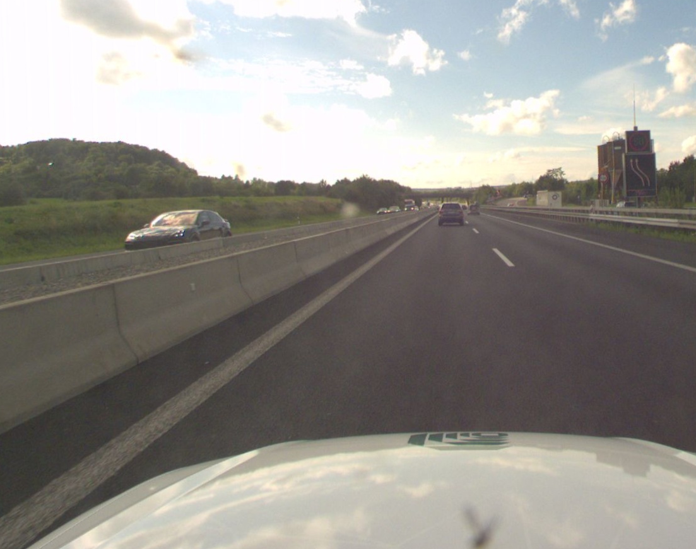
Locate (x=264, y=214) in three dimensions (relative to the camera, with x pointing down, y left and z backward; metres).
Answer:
(-7.51, 9.59, -77.88)

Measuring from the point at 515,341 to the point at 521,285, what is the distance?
4762 millimetres

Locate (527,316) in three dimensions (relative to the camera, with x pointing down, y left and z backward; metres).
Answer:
(0.57, -2.47, -8.12)

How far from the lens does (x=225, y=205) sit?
245ft

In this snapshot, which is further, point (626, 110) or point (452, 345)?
point (626, 110)

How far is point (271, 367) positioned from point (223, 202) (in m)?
66.0

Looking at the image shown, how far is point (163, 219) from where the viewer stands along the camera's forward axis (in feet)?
172

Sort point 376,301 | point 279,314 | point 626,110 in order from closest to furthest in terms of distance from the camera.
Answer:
point 279,314 < point 376,301 < point 626,110

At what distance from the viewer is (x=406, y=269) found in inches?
576

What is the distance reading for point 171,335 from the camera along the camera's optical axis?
726 cm

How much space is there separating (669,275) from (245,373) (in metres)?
9.48

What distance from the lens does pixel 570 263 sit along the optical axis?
14.6 m

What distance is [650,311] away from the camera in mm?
7945

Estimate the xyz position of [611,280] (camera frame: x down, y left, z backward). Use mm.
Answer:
(134, -5141, -11263)

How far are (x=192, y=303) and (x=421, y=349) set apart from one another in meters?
3.20

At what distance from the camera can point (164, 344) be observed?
708 centimetres

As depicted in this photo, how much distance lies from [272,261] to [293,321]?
3.38 m

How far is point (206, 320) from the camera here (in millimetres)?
8194

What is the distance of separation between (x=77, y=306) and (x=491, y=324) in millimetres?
4508

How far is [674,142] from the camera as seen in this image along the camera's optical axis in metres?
31.1

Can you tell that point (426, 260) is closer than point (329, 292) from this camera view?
No

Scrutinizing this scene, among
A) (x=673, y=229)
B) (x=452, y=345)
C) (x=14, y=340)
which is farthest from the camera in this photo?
(x=673, y=229)

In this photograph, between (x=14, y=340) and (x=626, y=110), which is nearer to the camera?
(x=14, y=340)
